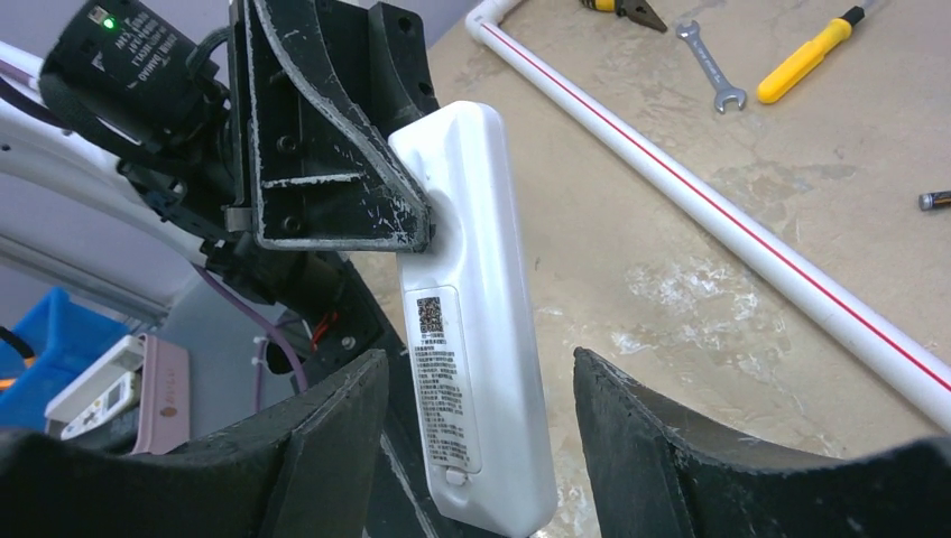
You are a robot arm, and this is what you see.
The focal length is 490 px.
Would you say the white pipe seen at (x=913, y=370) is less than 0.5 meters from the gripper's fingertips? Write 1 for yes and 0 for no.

1

